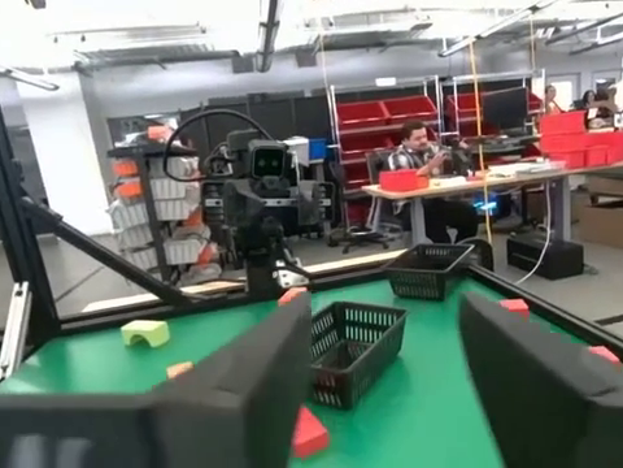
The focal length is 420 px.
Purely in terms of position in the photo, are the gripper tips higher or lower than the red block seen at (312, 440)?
higher
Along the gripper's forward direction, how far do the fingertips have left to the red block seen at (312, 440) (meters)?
0.179 m
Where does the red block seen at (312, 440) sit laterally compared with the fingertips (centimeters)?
left by 3.9 cm
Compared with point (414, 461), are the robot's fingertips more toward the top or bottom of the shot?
top
